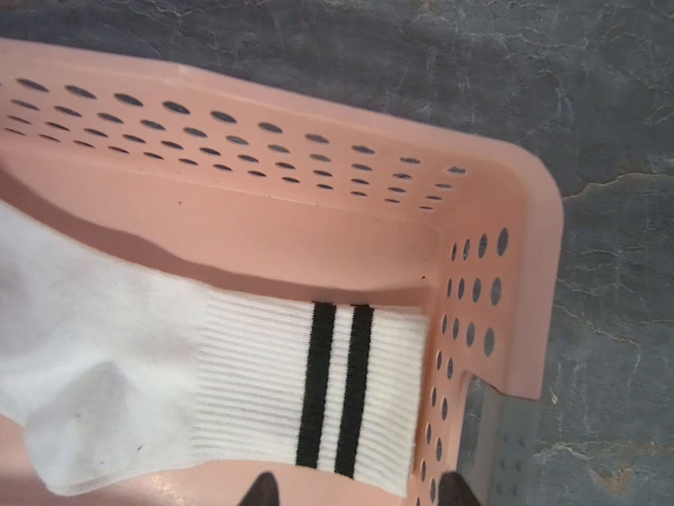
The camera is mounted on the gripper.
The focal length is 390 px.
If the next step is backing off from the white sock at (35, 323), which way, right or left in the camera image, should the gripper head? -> right
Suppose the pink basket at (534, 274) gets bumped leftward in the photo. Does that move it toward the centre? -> yes
